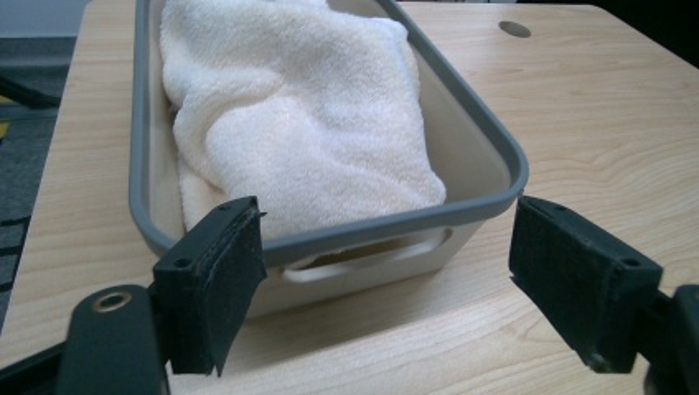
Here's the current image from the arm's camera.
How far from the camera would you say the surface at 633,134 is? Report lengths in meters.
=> 0.394 m
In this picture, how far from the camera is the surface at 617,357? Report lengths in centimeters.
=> 7.0 cm
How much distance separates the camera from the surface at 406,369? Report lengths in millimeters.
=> 204 mm
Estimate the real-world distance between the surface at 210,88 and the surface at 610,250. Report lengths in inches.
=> 7.7 in
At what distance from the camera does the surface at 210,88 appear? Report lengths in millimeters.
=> 198 mm
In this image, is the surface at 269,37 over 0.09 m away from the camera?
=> yes
